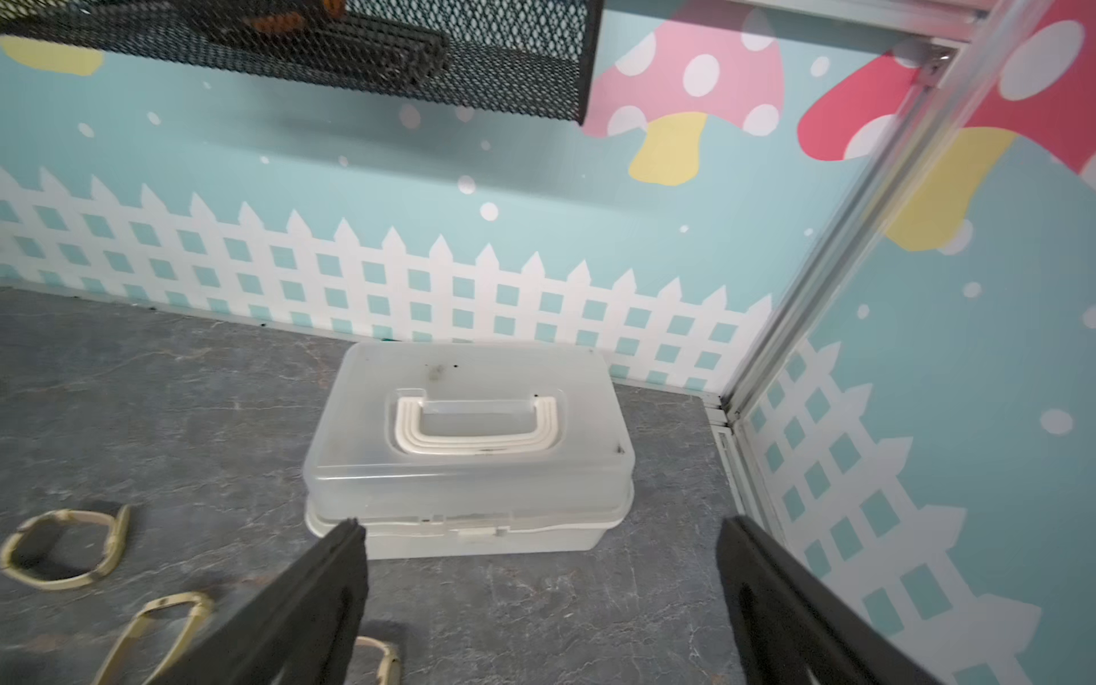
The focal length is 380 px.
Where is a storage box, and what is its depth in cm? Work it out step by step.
Pixel: (470, 450)
Edge pixels: (309, 450), (632, 450)
Apparent span = 632 - 309 = 323 px
Real span: about 25.4 cm
Depth = focal length * real span / apparent span = 380 * 25.4 / 323 = 29.9 cm
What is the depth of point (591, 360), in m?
0.39
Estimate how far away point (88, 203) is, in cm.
49.5
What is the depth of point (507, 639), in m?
0.33
